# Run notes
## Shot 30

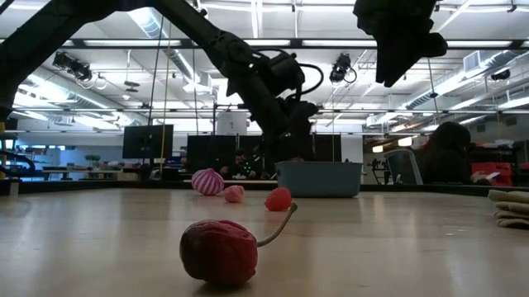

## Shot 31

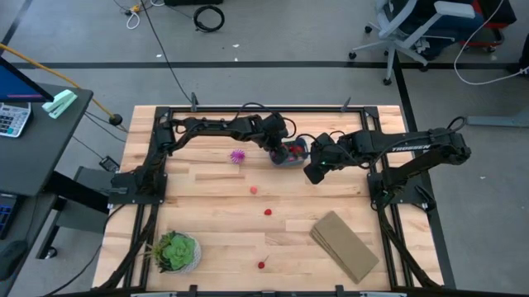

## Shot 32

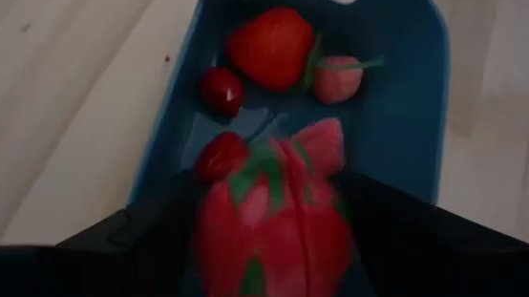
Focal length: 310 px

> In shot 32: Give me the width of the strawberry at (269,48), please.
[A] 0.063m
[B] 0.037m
[B]
